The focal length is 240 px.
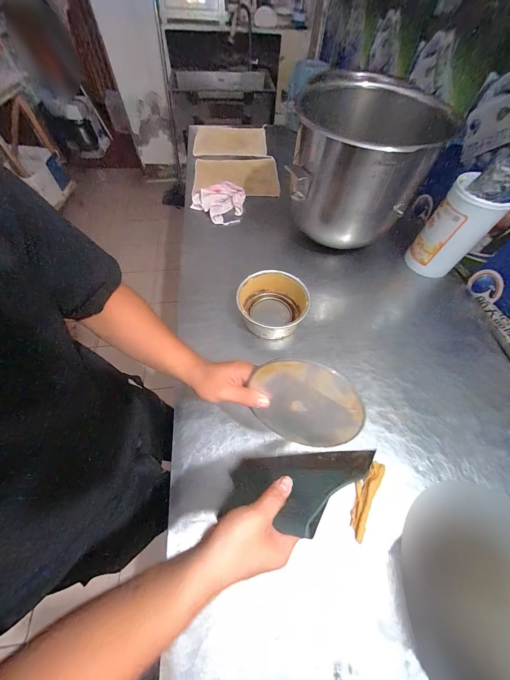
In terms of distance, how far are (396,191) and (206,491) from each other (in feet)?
2.276

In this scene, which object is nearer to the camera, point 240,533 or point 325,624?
point 240,533

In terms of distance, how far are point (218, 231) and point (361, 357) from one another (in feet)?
1.961

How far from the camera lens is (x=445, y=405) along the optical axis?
1.644 feet

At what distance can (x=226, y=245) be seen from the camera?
81.9cm

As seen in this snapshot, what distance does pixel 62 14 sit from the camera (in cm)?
147.7

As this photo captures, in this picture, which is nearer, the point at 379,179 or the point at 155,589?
the point at 155,589

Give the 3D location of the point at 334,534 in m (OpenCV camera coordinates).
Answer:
(0.133, 0.325, 0.404)

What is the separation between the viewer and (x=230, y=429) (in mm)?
470

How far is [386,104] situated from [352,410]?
77.9cm

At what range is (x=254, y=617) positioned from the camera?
1.198 feet

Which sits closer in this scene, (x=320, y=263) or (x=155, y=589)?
(x=155, y=589)

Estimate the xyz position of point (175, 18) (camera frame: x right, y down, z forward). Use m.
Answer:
(-0.369, -1.498, 1.129)

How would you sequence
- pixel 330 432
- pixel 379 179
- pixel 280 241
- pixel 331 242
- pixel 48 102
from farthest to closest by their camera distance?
1. pixel 48 102
2. pixel 280 241
3. pixel 331 242
4. pixel 379 179
5. pixel 330 432

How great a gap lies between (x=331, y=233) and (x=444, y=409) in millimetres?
492

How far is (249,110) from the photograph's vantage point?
1332 mm

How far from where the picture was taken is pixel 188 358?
326 mm

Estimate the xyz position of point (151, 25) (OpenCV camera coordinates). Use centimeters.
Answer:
(-48.8, -147.7, 113.6)

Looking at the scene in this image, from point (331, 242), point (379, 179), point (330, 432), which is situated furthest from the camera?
point (331, 242)

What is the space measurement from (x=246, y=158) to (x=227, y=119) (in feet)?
2.363

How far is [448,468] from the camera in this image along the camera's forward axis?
0.438 metres

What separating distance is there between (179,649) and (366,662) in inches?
10.20

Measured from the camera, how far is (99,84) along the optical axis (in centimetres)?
165.8
